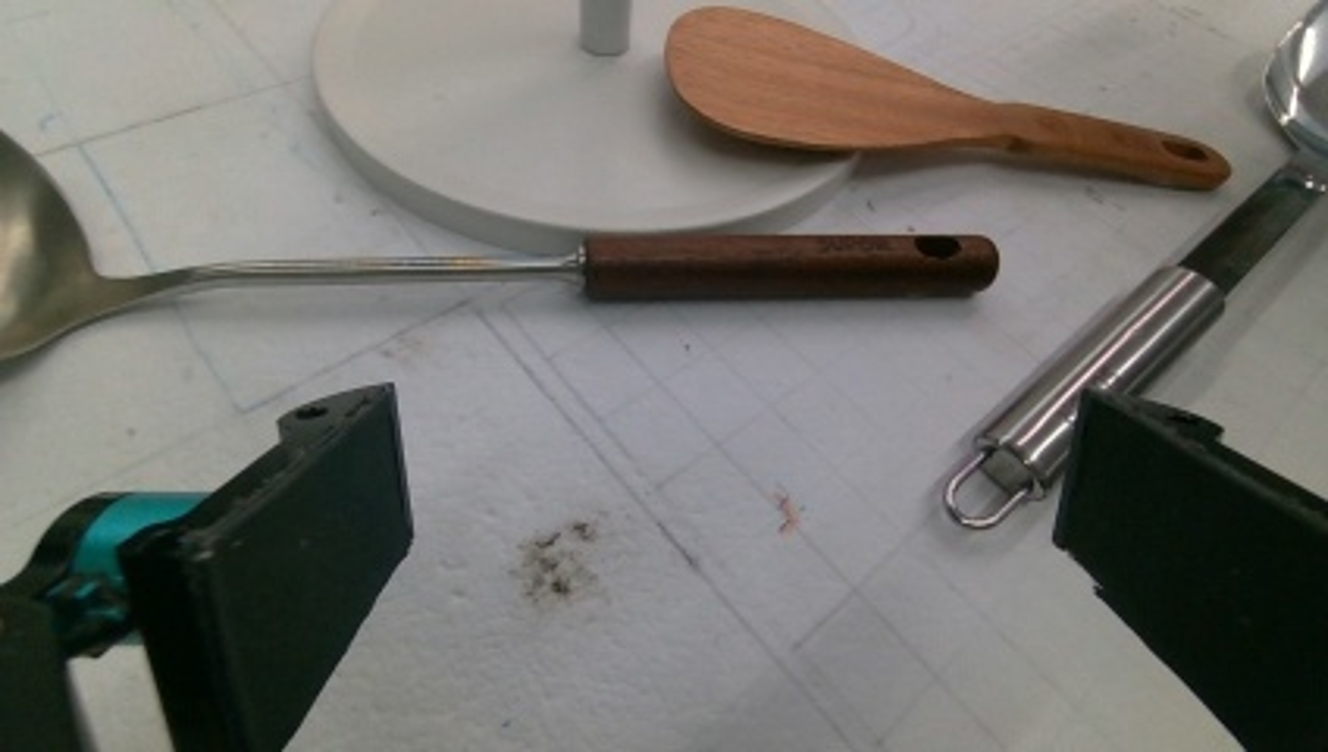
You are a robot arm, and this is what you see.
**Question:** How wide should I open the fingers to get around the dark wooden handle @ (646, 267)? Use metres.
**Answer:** 0.017 metres wide.

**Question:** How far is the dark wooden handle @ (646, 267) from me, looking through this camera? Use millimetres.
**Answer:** About 189 millimetres.

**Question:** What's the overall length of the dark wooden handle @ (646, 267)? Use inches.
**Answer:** That's around 4.9 inches.

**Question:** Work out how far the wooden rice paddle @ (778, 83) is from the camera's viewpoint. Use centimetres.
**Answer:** Estimated at 23.6 centimetres.

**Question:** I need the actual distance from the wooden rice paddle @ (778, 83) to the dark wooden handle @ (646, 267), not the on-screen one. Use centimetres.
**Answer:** Around 9.7 centimetres.

